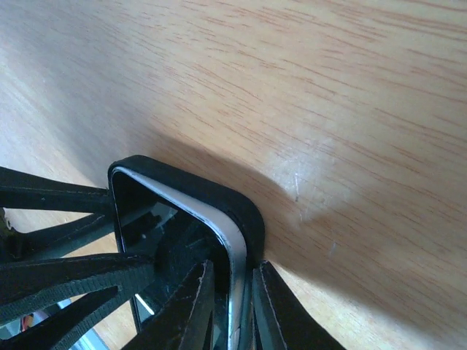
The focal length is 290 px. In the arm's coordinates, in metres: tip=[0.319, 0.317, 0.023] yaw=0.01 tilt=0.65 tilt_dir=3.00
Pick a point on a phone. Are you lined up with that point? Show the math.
Phone: pixel (166, 222)
Going straight down, the gripper lands at: (233, 274)
Gap right in the picture: about -0.034 m
Gap up in the picture: about 0.007 m
Picture right, in the arm's axes = (cos(yaw), sin(yaw)) = (cos(0.01), sin(0.01)) = (1.000, 0.010)
Picture up, in the arm's axes = (-sin(yaw), cos(yaw)) = (-0.010, 1.000)
Move = gap right * picture right + gap up * picture up = -0.034 * (1.000, 0.010) + 0.007 * (-0.010, 1.000) = (-0.034, 0.007) m
New position = tip + move = (0.319, 0.317) + (-0.034, 0.007) = (0.285, 0.324) m
Distance to move = sqrt((-0.034)^2 + 0.007^2) = 0.035 m
Lined up (within 0.02 m)? 0.035 >= 0.02, so no
